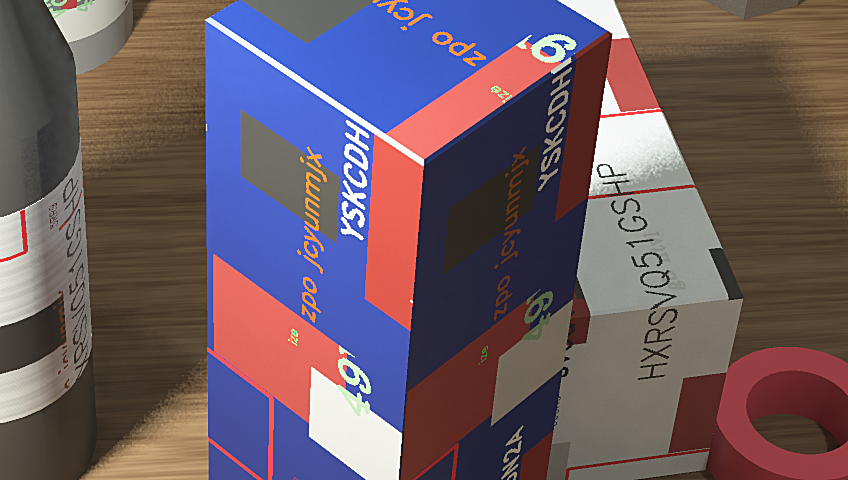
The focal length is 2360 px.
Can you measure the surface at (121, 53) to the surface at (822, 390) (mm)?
268 mm.
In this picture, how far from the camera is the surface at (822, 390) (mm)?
694 mm.
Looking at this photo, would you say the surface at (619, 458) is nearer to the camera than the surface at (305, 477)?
No.
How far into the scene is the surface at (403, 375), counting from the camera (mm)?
529 mm.
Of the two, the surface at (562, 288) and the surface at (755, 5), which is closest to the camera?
The surface at (562, 288).
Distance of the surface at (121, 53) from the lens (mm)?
804 mm.
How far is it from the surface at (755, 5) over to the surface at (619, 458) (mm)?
225 mm.
